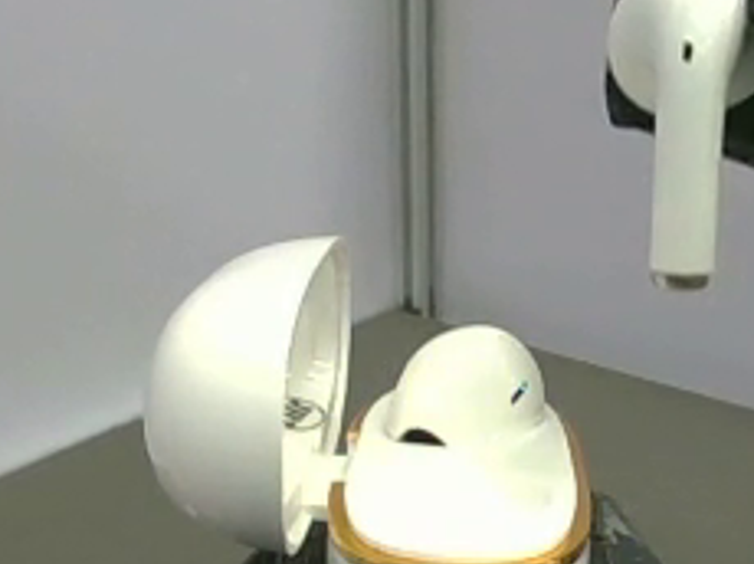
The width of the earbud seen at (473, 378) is 0.5 inches.
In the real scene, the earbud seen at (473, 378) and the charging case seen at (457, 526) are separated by 0.6 inches, point to point.
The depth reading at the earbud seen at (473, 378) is 4.4 inches.
